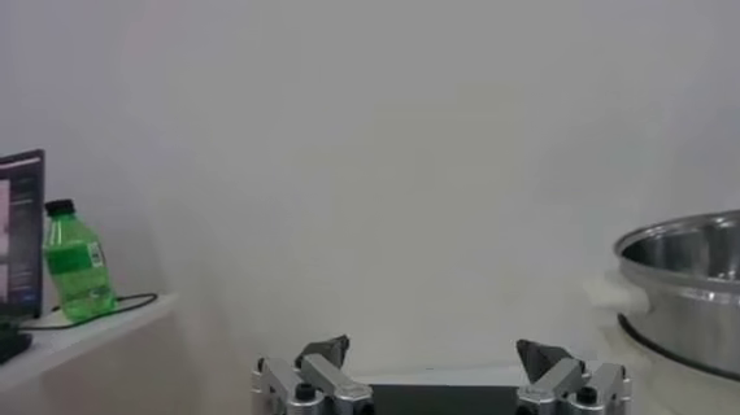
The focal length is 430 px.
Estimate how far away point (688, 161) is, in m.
0.58
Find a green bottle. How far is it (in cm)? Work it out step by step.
Position in the image: (74, 262)
Edges: (58, 200), (91, 316)
Span in the image = sqrt((91 - 58)^2 + (316 - 200)^2) = 121 px
Real span ≈ 17.0 cm
Distance = focal length * real span / span in the image = 430 * 17.0 / 121 = 60.4 cm
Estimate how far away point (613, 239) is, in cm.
62.5
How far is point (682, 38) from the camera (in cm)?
55.3
